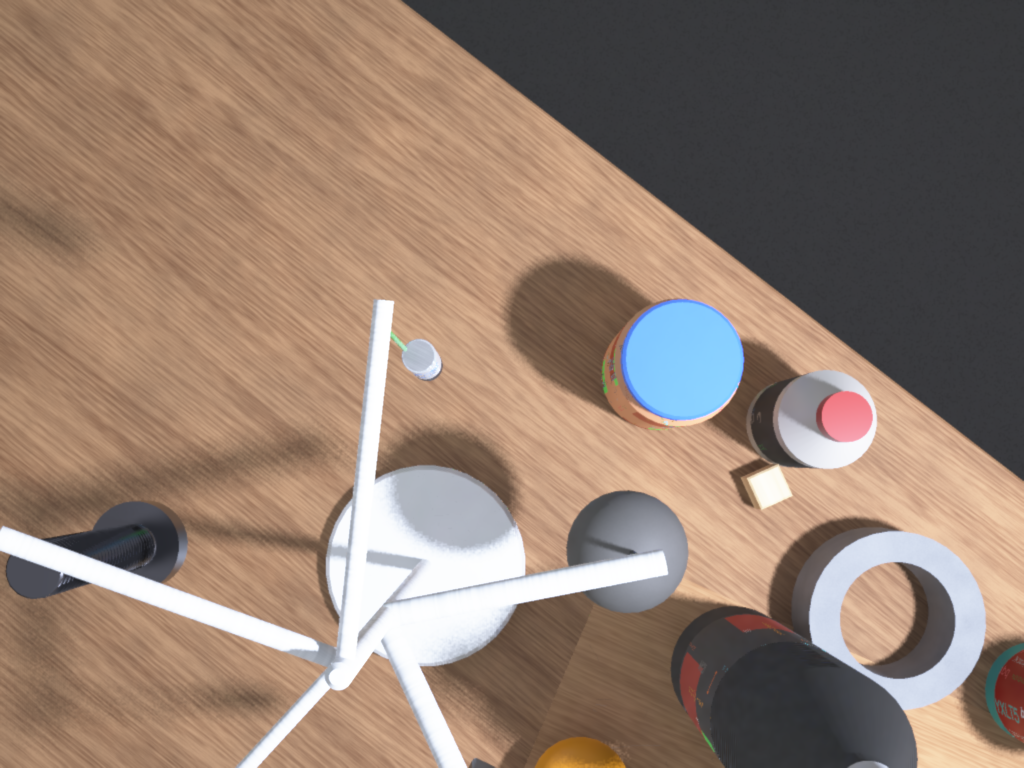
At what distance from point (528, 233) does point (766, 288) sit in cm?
17.4

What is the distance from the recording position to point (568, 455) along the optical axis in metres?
0.796

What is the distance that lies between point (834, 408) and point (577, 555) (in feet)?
0.595

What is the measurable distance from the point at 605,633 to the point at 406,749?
0.159 metres

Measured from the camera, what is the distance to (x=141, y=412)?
2.615 ft

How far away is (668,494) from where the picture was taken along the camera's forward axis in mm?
794

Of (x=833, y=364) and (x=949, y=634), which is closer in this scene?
(x=949, y=634)

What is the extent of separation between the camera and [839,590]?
74.2cm

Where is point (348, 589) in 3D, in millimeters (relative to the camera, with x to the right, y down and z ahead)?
(-56, 71, 389)

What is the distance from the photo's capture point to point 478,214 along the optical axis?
2.648 feet

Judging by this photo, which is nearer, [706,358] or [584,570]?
[584,570]

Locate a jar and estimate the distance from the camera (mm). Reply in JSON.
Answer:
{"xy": [672, 365], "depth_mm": 675}

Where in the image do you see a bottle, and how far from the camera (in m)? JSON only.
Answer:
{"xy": [812, 421], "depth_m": 0.680}

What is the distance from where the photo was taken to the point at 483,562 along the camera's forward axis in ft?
2.549

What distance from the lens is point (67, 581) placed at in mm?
382

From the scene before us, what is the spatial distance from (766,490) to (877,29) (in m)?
0.967

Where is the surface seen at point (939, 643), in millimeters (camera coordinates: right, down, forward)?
(286, 174, 757)

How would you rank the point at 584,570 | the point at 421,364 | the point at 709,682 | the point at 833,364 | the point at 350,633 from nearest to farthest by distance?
the point at 350,633, the point at 421,364, the point at 584,570, the point at 709,682, the point at 833,364

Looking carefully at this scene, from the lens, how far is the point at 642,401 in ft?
2.213
